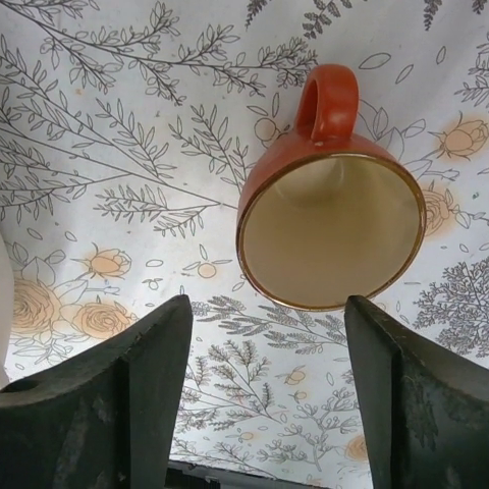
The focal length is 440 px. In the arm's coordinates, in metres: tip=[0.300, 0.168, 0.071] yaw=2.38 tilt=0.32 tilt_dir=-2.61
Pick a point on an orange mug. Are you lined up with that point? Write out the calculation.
Orange mug: pixel (330, 218)
Spot straight below the gripper: (266, 295)
Gap right in the picture: about 0.027 m
Gap up in the picture: about 0.013 m
Picture right, in the arm's axes = (cos(yaw), sin(yaw)) = (cos(2.38), sin(2.38)) = (-0.724, 0.690)
Picture up, in the arm's axes = (-sin(yaw), cos(yaw)) = (-0.690, -0.724)
Move = gap right * picture right + gap up * picture up = 0.027 * (-0.724, 0.690) + 0.013 * (-0.690, -0.724) = (-0.029, 0.009) m
Goal = tip + move = (0.300, 0.168) + (-0.029, 0.009) = (0.271, 0.177) m
Length of the move = sqrt((-0.029)^2 + 0.009^2) = 0.030 m
Lined up (within 0.02 m)? 0.030 >= 0.02, so no
